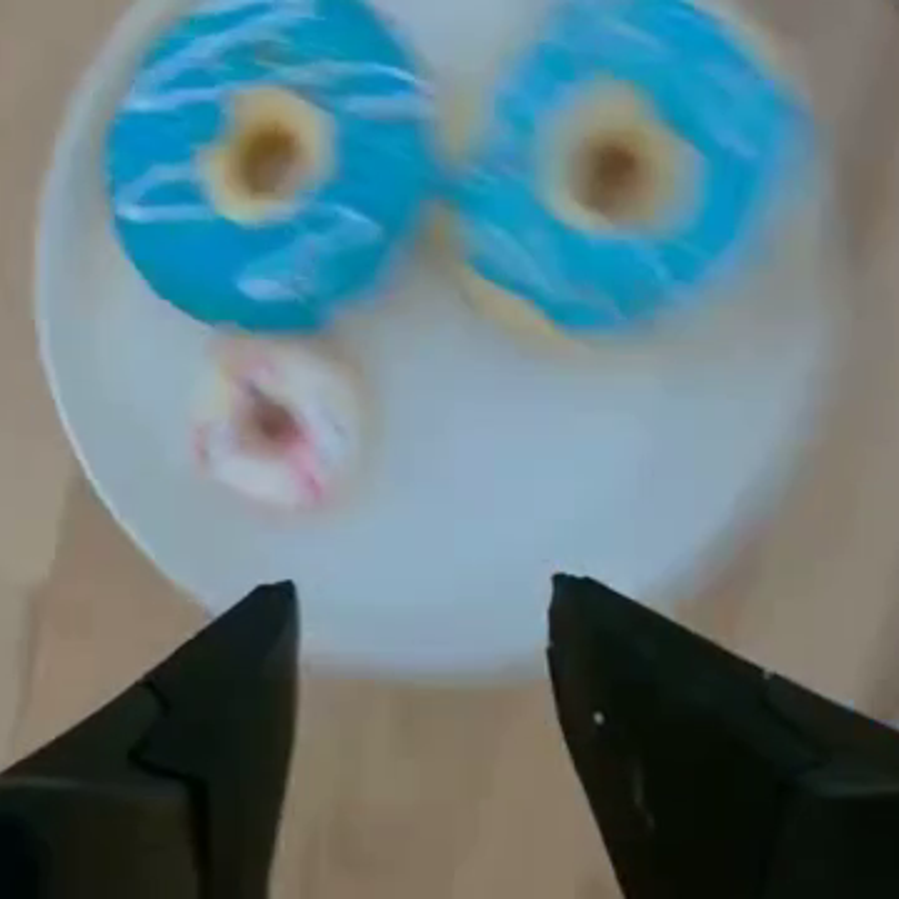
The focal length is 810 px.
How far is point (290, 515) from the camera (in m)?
0.221
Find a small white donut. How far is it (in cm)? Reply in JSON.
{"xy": [275, 433], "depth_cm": 20.1}
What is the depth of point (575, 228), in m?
0.176
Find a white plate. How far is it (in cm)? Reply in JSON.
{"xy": [588, 465], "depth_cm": 21.5}
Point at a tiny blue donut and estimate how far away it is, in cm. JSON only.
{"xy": [270, 136], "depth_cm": 18.3}
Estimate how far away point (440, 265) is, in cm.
21.2
